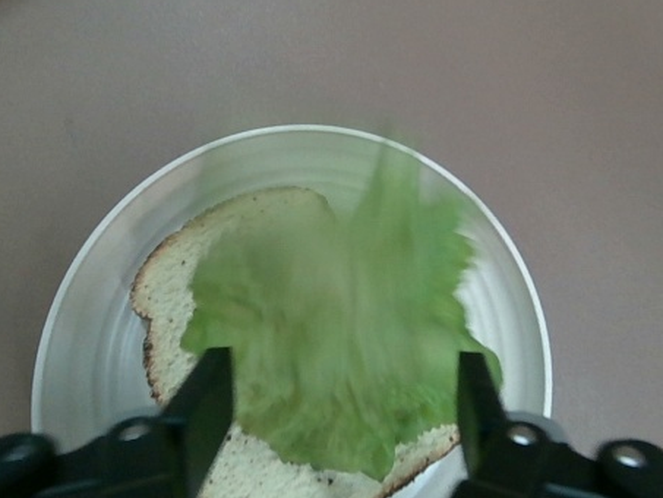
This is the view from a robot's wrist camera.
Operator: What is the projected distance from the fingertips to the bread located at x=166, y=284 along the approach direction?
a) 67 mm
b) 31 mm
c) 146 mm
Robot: a) 67 mm
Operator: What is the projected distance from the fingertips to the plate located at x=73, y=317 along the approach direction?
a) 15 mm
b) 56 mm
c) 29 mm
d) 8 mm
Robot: b) 56 mm
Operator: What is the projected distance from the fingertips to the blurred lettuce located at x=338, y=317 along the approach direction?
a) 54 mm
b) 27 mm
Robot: b) 27 mm
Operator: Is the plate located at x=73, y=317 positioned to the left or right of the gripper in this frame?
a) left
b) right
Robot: a) left
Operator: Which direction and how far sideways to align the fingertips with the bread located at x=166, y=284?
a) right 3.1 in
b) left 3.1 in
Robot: b) left 3.1 in
